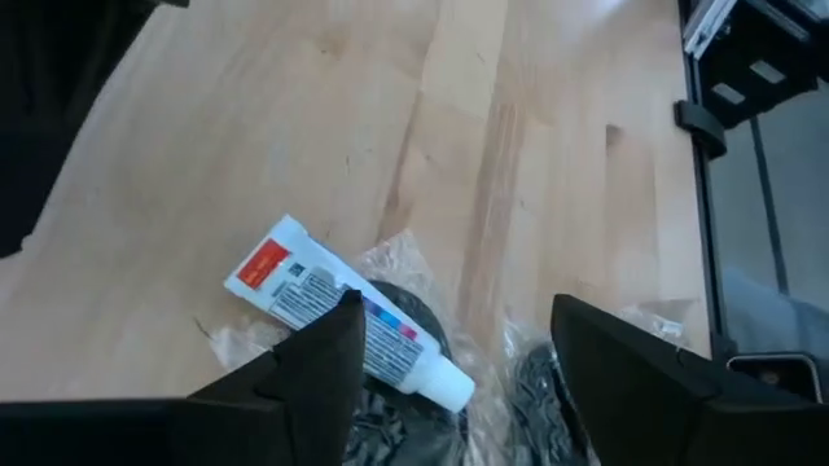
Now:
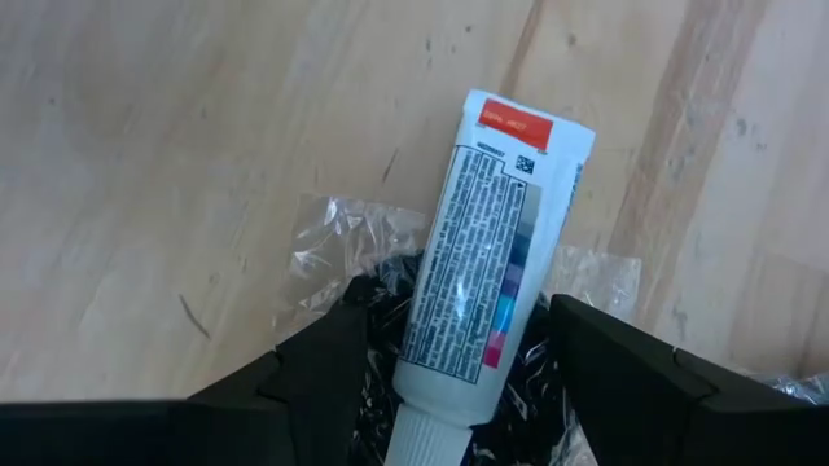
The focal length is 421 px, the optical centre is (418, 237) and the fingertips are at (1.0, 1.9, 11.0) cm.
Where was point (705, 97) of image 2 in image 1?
[501, 188]
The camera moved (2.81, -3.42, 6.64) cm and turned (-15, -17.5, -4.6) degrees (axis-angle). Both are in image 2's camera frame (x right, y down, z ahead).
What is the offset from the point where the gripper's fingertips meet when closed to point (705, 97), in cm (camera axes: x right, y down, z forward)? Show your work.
Match in image 1: (501, 188)
Lens distortion: small, but there's too little parallax to triangulate reliably
Depth by eye ≈ 12.7 cm
Right of the camera ≈ 8.8 cm
Down from the camera ≈ -4.3 cm
From the fingertips = (right, down, depth) − fingertips = (8.8, -4.3, 12.7) − (1.0, 1.9, 11.0) = (7.8, -6.2, 1.7) cm
If I closed now, would that point be between the fingertips? no
